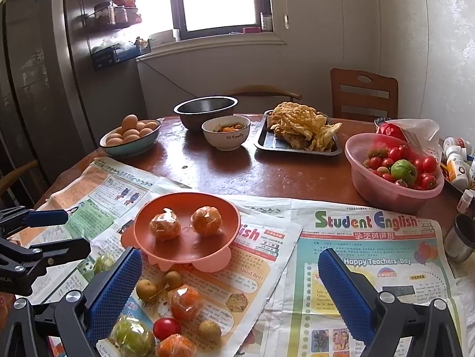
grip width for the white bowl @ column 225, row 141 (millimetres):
103
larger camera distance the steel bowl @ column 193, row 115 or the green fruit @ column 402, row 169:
steel bowl
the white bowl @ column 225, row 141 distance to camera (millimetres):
483
